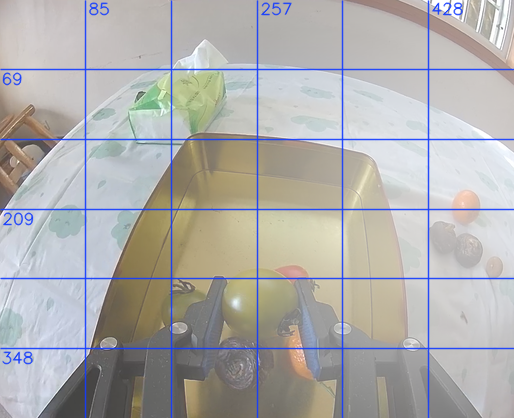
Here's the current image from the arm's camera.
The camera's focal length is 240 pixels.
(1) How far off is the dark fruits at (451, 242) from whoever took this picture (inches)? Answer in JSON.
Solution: {"result_in": 6.9}
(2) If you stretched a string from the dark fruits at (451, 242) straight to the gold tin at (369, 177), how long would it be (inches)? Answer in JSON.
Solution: {"result_in": 4.4}
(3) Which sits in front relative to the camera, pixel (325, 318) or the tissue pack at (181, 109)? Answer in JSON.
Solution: {"result": "pixel (325, 318)"}
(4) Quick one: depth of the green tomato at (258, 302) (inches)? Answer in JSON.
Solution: {"result_in": 3.7}
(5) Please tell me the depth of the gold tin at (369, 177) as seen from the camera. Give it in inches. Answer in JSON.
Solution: {"result_in": 7.9}
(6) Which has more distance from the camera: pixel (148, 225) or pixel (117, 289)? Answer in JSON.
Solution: {"result": "pixel (148, 225)"}
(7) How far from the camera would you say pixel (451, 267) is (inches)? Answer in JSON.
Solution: {"result_in": 7.0}
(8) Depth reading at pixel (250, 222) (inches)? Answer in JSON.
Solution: {"result_in": 8.2}
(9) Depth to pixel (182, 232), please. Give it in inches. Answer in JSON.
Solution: {"result_in": 7.8}
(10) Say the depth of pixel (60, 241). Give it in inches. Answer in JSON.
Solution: {"result_in": 7.4}
